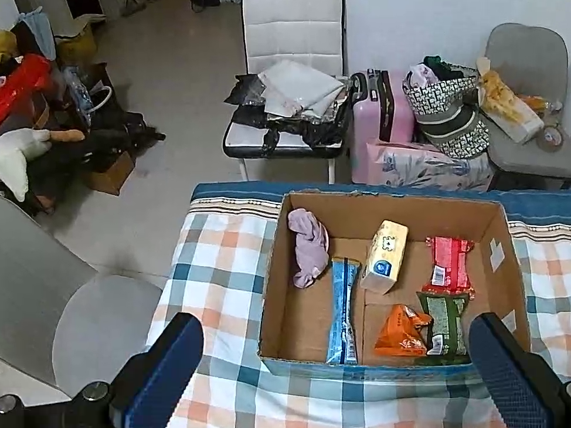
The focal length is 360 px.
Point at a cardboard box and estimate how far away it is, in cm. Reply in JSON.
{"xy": [107, 181], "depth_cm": 155.5}
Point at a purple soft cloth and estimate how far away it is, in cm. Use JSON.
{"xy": [312, 258], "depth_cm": 51.8}
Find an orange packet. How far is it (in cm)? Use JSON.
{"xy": [400, 340], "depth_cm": 44.4}
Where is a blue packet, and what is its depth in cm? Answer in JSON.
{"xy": [342, 342], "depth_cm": 45.9}
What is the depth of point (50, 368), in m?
0.692
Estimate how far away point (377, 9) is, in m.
1.171
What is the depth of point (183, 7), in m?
3.153
